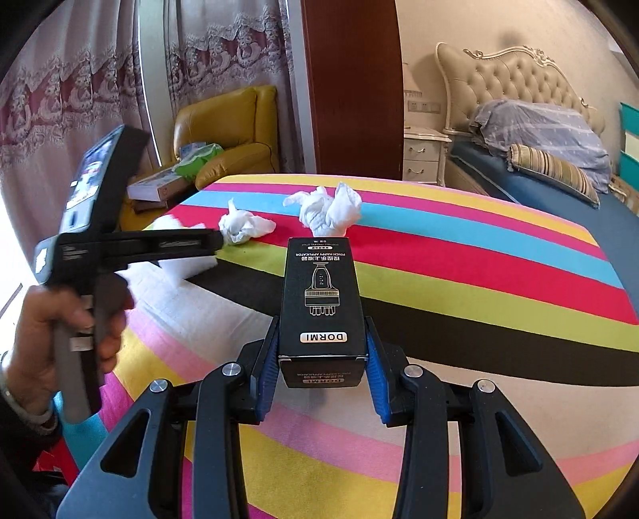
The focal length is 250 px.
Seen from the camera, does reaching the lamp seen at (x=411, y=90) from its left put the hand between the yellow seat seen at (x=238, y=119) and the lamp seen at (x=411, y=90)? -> Yes.
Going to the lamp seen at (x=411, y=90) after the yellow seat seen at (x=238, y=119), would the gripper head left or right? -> Right.
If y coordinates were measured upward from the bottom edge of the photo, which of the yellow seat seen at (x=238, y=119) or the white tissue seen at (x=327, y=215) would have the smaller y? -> The white tissue.
